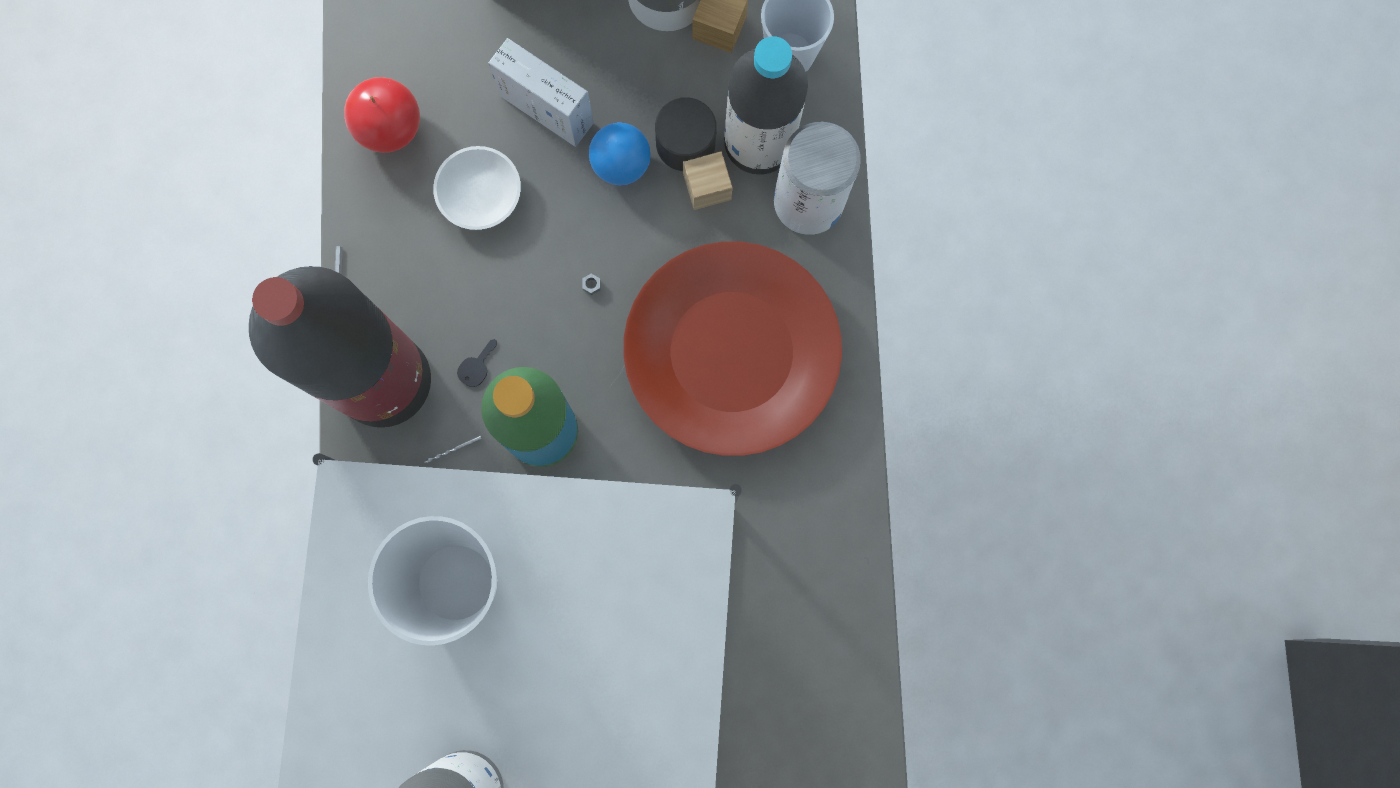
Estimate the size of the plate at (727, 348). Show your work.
Actual size ≈ 19.7 cm
Edge pixels: (623, 348), (841, 348)
Size in the image = 841 − 623 = 218 px
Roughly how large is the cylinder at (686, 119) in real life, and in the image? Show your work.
Actual size ≈ 5.9 cm
Edge pixels: (686, 97), (686, 160)
Size in the image = 160 − 97 = 63 px
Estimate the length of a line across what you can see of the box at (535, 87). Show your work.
Actual size ≈ 10.8 cm
Edge pixels: (492, 58), (591, 125)
Size in the image = √((591 − 492)² + (125 − 58)²) = 120 px
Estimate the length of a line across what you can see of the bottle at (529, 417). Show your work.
Actual size ≈ 6.3 cm
Edge pixels: (502, 445), (559, 389)
Size in the image = √((559 − 502)² + (445 − 389)²) = 80 px
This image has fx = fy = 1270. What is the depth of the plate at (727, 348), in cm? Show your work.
Depth = focal length × actual size ÷ size in the image = 1270 × 19.7 ÷ 218 = 114.8 cm
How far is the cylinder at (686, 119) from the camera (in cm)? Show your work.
Depth = focal length × actual size ÷ size in the image = 1270 × 5.9 ÷ 63 = 118.9 cm
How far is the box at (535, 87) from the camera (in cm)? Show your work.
Depth = focal length × actual size ÷ size in the image = 1270 × 10.8 ÷ 120 = 114.3 cm
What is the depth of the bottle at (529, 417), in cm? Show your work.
Depth = focal length × actual size ÷ size in the image = 1270 × 6.3 ÷ 80 = 100.0 cm
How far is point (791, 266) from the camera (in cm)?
115.7
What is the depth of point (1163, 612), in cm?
191.2
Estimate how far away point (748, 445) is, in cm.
113.1
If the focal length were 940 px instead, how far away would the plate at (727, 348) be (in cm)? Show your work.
Depth = focal length × actual size ÷ size in the image = 940 × 19.7 ÷ 218 = 84.9 cm
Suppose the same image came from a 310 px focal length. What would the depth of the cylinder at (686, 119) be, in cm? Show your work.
Depth = focal length × actual size ÷ size in the image = 310 × 5.9 ÷ 63 = 29.0 cm
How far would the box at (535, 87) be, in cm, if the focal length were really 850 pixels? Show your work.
Depth = focal length × actual size ÷ size in the image = 850 × 10.8 ÷ 120 = 76.5 cm
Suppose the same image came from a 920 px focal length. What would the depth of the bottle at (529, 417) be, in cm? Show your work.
Depth = focal length × actual size ÷ size in the image = 920 × 6.3 ÷ 80 = 72.5 cm
